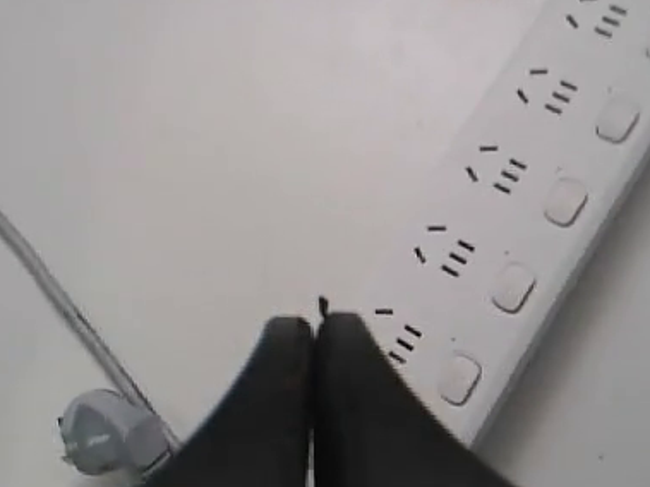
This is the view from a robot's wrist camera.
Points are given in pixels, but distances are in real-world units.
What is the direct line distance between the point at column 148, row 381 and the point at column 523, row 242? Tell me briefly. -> I get 18.5 cm.
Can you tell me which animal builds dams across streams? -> The beaver
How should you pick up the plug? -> Grip its body firmly, not the cord
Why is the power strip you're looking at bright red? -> The power strip isn't red; it's white.
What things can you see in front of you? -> A power strip, a plug and a cord on a pale surface
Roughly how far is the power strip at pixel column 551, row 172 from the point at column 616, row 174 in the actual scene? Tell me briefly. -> ~2.5 cm
